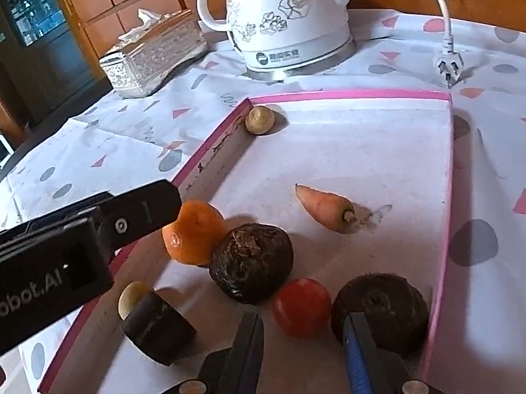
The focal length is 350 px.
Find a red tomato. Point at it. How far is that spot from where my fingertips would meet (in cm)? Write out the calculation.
Where the fingertips would meet: at (304, 325), depth ≈ 12.9 cm
Red tomato: at (302, 306), depth ≈ 15.9 cm
Forward = object depth - fingertip depth = 15.9 - 12.9 = 3.0 cm
Right of the fingertips ≈ -0.1 cm
Down from the fingertips ≈ -0.1 cm
Total distance = √(forward² + right² + down²) = √(3.0² + (-0.1)² + (-0.1)²) = 3.0 cm
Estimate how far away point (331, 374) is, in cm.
15.5
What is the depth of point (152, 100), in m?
0.50
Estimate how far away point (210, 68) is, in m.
0.51
